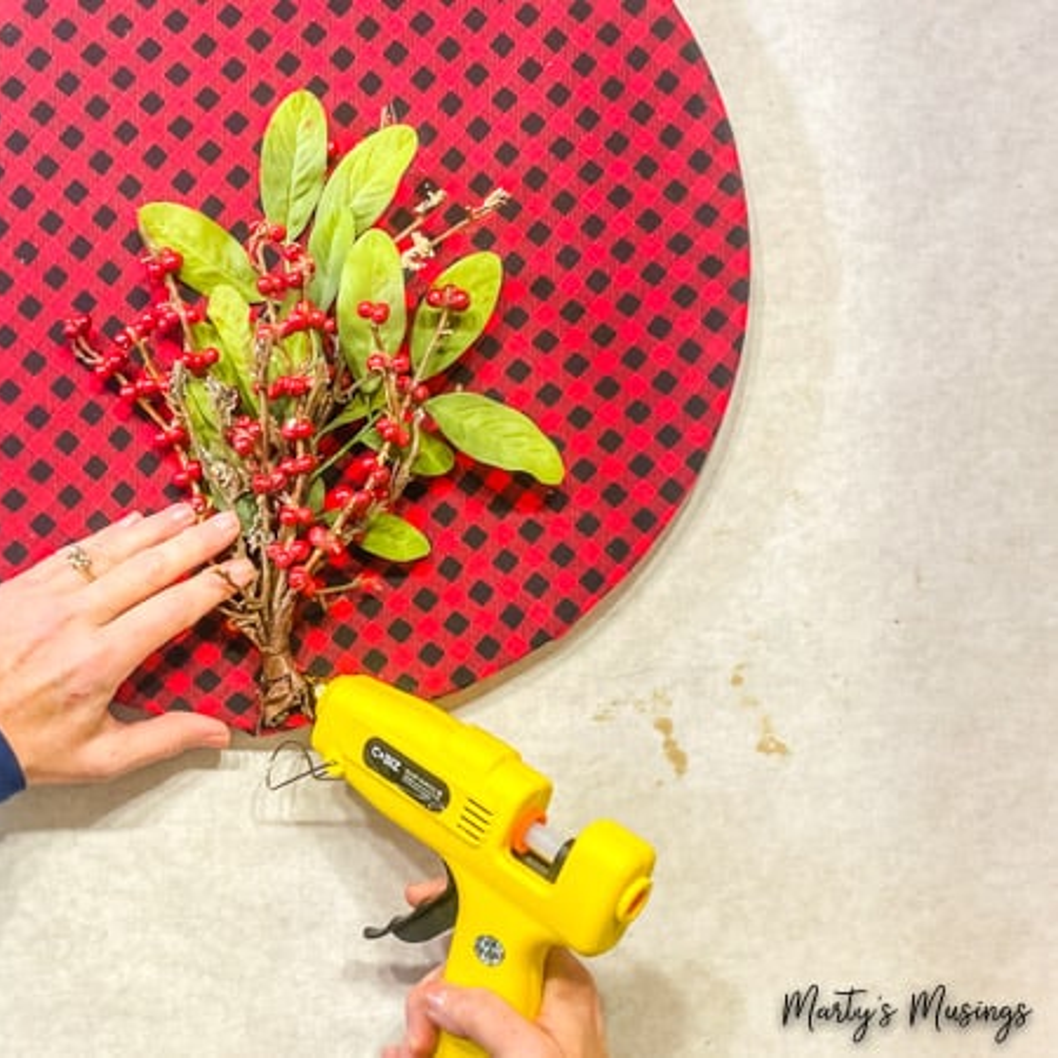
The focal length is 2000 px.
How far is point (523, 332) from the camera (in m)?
1.012
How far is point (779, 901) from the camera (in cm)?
103.1
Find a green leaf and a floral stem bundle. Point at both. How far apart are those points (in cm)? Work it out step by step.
Green leaf: pixel (356, 203), depth ≈ 98.0 cm
Floral stem bundle: pixel (313, 370), depth ≈ 96.7 cm
Difference in the image plane ≈ 8.5 cm
Depth difference = 98.0 − 96.7 = 1.3 cm
Distance = √(difference in the image plane² + depth difference²) = √(8.5² + 1.3²) = 8.6 cm
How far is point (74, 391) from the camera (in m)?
1.011
